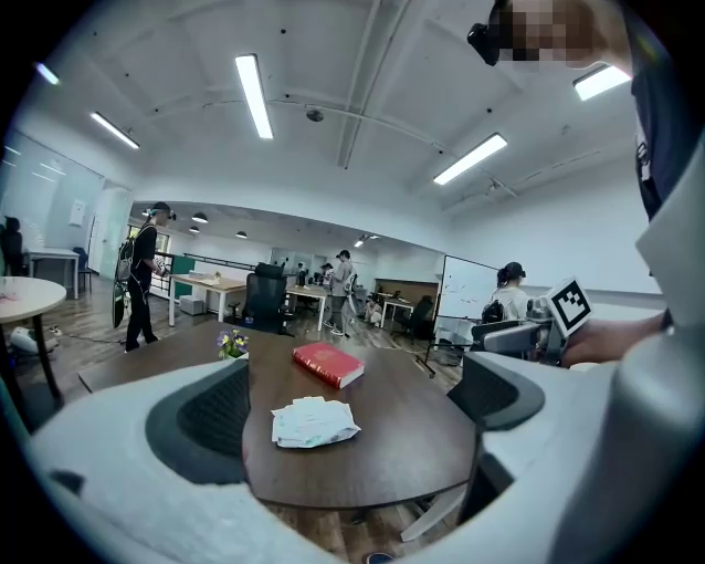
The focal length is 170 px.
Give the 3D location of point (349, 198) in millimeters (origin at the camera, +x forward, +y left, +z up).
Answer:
(3103, 61, 1657)

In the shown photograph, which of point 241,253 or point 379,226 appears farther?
point 241,253

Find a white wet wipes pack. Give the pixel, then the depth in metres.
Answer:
(314, 421), 0.339 metres

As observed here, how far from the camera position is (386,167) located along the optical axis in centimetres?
295.7

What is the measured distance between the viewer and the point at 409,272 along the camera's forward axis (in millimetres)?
4886

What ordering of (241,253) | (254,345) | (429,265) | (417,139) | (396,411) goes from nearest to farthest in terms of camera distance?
(396,411), (254,345), (417,139), (429,265), (241,253)

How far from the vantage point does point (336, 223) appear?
10.103 feet

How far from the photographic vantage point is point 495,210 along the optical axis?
2476mm

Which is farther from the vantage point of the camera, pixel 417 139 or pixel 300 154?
pixel 300 154

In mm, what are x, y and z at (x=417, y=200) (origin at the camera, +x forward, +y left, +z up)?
(3397, -1452, 1838)

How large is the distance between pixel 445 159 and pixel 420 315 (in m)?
3.185

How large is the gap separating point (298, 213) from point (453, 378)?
12.380ft

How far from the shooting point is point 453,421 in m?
0.390

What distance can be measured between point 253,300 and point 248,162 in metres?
2.862

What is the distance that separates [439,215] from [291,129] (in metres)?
3.579

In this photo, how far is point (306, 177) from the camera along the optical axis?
114.33 inches

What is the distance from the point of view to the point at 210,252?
4.380 meters

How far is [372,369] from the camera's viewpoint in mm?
718
